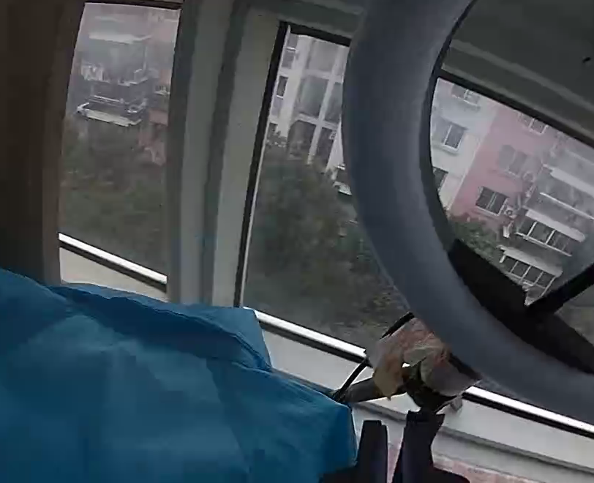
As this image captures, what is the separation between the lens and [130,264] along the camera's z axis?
1.649 feet

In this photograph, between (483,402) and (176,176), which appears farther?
(483,402)

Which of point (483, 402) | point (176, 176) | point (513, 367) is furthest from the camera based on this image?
point (483, 402)

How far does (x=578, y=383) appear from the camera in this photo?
16.9 centimetres

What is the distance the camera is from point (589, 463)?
0.36m

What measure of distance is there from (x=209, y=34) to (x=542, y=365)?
9.20 inches

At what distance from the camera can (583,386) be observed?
168 millimetres

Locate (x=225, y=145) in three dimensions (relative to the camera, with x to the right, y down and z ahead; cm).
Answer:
(-4.7, -6.1, 28.3)

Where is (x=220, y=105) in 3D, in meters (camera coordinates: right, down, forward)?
(-0.048, -0.082, 0.261)

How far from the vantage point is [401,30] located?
0.327 ft

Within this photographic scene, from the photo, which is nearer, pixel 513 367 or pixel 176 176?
pixel 513 367

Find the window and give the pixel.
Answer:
[306, 225]

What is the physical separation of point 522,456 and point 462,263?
1.074 ft

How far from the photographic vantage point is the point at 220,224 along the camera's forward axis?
32.3 centimetres

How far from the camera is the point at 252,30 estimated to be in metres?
0.23

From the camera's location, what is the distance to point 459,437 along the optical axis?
0.39m

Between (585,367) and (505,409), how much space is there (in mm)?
277
